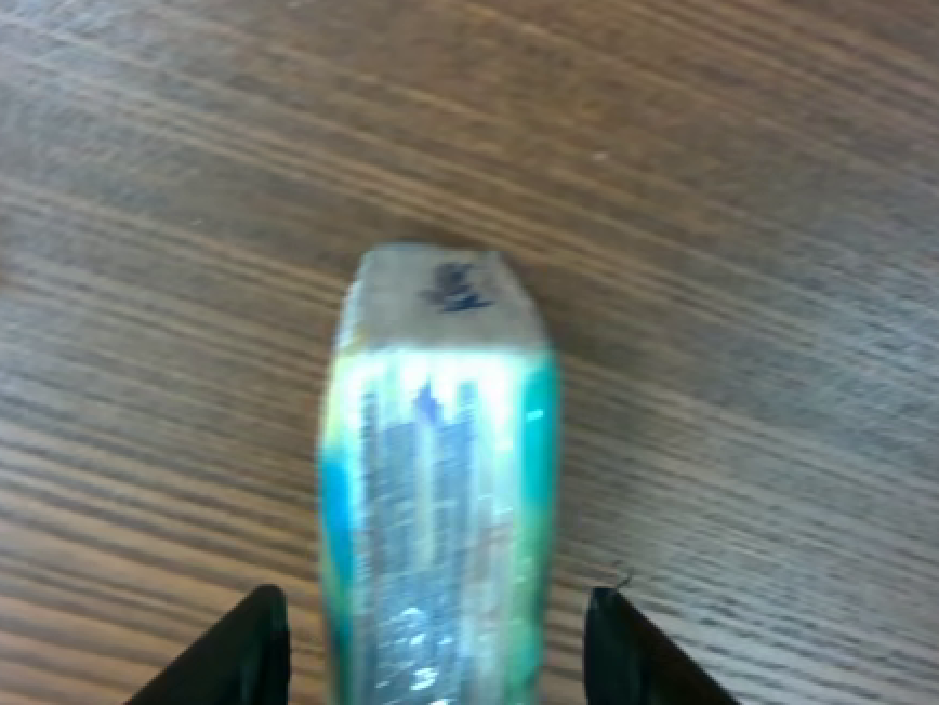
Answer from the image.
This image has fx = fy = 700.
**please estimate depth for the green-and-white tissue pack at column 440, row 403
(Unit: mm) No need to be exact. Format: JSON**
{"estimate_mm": 75}

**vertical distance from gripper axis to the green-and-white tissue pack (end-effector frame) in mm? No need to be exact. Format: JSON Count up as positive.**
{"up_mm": 36}

